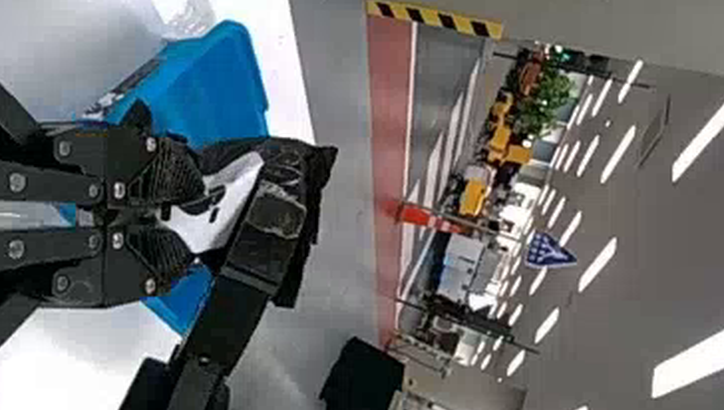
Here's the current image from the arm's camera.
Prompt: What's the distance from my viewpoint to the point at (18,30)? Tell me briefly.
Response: The point at (18,30) appears at a camera distance of 30 cm.

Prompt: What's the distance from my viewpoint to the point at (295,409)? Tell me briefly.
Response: The point at (295,409) appears at a camera distance of 382 cm.

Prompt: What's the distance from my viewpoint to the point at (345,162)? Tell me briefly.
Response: The point at (345,162) appears at a camera distance of 312 cm.

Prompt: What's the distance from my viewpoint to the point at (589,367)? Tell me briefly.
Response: The point at (589,367) appears at a camera distance of 464 cm.

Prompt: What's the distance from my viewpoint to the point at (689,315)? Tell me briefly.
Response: The point at (689,315) appears at a camera distance of 342 cm.

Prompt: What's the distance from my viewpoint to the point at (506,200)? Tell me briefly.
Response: The point at (506,200) appears at a camera distance of 927 cm.

